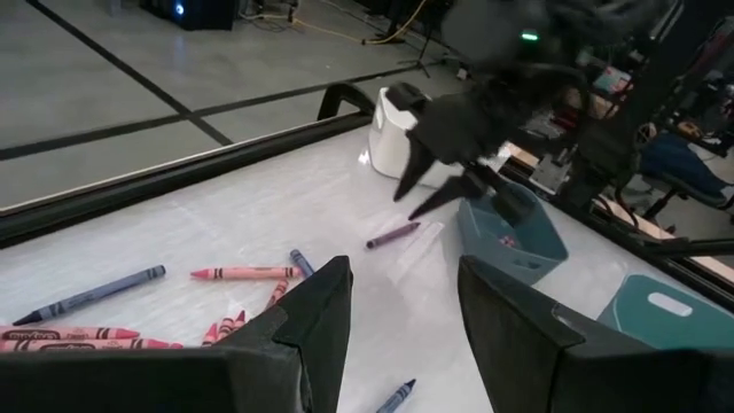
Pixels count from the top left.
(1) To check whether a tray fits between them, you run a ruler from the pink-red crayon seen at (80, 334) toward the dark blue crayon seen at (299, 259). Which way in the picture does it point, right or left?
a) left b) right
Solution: b) right
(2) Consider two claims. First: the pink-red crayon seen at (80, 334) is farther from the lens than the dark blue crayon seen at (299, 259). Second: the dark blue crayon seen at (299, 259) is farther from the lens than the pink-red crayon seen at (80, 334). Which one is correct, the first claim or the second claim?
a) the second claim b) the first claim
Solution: a) the second claim
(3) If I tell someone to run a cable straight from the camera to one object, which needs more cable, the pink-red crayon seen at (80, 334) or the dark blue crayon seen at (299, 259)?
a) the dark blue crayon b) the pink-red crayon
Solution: a) the dark blue crayon
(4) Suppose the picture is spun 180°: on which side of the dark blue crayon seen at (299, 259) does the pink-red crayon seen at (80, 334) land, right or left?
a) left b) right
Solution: b) right
